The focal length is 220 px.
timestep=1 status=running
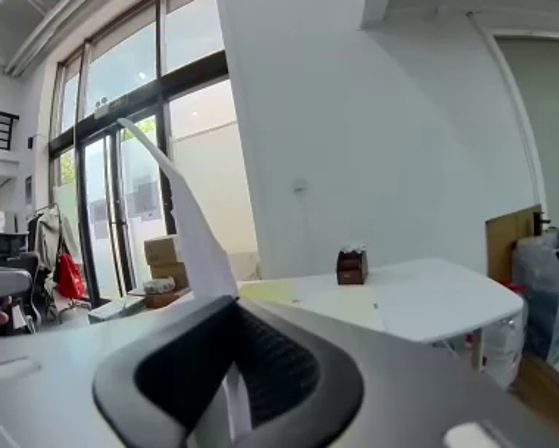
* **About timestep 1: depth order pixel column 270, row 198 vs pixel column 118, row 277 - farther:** Pixel column 118, row 277
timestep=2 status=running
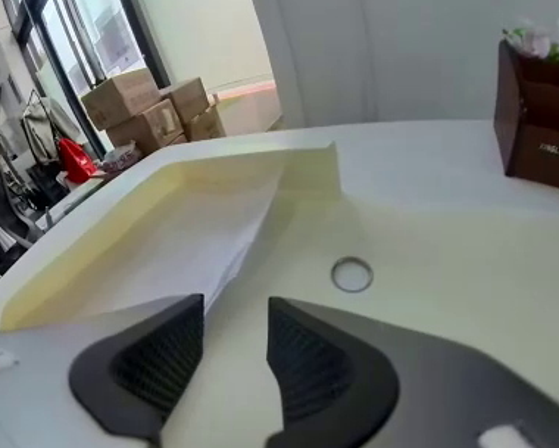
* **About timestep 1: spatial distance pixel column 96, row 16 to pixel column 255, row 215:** 13.1ft
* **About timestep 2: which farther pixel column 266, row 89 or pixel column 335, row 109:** Pixel column 266, row 89
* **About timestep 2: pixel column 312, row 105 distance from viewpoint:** 2.8ft
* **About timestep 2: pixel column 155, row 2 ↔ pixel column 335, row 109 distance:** 4.5ft
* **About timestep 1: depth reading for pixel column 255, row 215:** 5.4ft
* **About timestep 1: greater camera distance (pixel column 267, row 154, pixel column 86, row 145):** Pixel column 86, row 145
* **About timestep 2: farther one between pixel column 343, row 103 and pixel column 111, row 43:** Pixel column 111, row 43
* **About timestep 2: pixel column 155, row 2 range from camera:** 2.8ft
